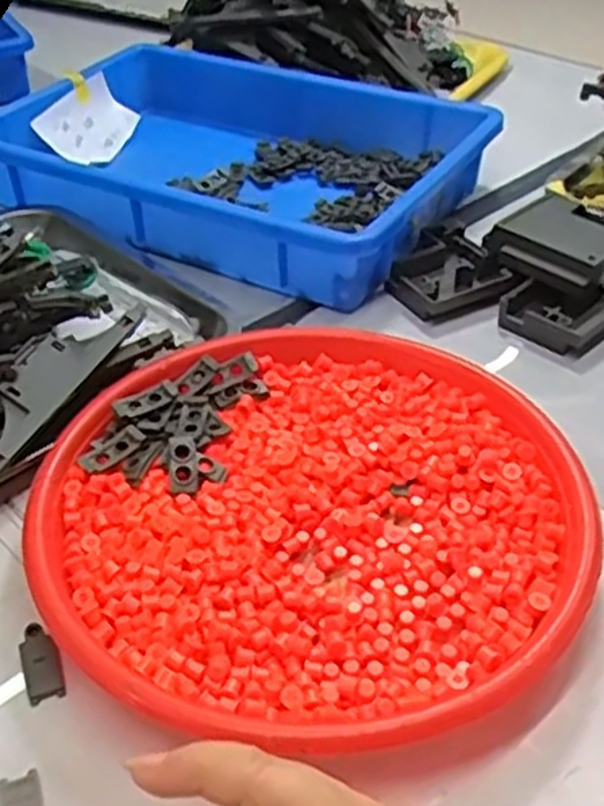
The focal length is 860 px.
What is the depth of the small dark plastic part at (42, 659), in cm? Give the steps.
Edges: (32, 623), (47, 699)
Physical size ≈ 3.3 cm
Apparent size = sqrt((47 - 32)^2 + (699 - 623)^2) = 77 px
Distance = focal length * physical size / apparent size = 860 * 3.3 / 77 = 36.9 cm
